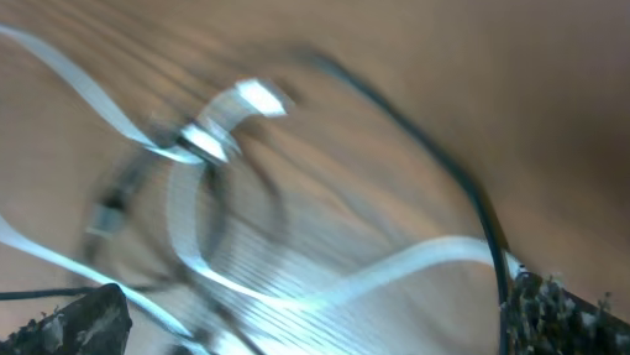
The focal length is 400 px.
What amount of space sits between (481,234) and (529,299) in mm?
126

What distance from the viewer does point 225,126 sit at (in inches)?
10.06

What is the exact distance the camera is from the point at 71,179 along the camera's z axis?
0.291m

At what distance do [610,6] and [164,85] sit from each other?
0.261m

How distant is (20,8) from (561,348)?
0.431 m

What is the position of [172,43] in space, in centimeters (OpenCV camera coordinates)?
(-10.0, -9.3, 27.7)

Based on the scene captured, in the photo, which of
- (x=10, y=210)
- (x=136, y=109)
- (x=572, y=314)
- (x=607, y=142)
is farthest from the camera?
(x=10, y=210)

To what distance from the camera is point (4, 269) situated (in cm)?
30.1

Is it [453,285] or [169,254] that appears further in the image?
[169,254]

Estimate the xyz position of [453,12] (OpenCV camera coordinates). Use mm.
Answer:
(76, -90, 220)

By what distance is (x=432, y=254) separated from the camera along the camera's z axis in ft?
0.683

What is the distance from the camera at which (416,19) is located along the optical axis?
226mm

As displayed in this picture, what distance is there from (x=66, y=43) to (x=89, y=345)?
309mm

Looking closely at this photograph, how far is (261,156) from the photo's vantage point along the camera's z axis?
245mm

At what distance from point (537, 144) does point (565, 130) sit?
1.4 cm

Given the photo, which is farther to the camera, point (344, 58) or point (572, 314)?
point (344, 58)

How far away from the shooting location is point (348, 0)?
240mm

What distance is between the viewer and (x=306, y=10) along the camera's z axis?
248 mm

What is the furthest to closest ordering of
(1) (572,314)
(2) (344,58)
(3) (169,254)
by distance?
1. (3) (169,254)
2. (2) (344,58)
3. (1) (572,314)

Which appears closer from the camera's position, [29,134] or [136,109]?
[136,109]

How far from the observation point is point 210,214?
0.823ft

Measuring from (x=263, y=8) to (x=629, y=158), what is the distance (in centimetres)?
21.7

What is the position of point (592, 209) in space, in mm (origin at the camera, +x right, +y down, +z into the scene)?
(130, 15, 189)
